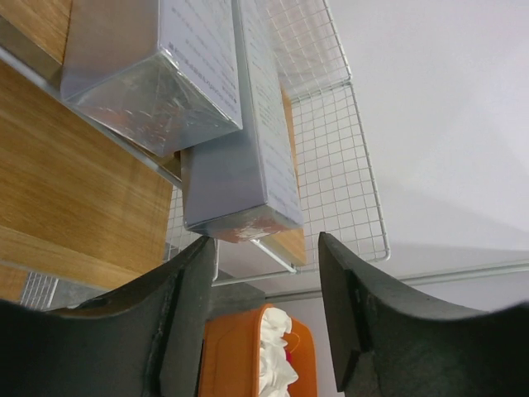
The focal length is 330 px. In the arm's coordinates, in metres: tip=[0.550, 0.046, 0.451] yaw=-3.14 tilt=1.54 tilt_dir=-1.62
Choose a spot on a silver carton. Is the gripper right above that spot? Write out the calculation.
Silver carton: at (150, 70)
Going straight down, the gripper lands at: (21, 301)
Gap right in the image ≈ -0.087 m, after correcting for the viewing angle (in raw pixels, the point is right of the landing spot)
Gap up in the image ≈ 0.005 m
Image right, in the arm's axes = (cos(yaw), sin(yaw)) = (cos(-3.14), sin(-3.14)) = (-1.000, -0.002)
Image up, in the arm's axes = (-sin(yaw), cos(yaw)) = (0.002, -1.000)
Move = gap right × image right + gap up × image up = -0.087 × (-1.000, -0.002) + 0.005 × (0.002, -1.000) = (0.087, -0.005) m
Target = tip + move = (0.550, 0.046) + (0.087, -0.005) = (0.637, 0.041) m
Length of the move = √(0.087² + (-0.005)²) = 0.087 m
Lined up (within 0.02 m)? 0.087 ≥ 0.02, so no
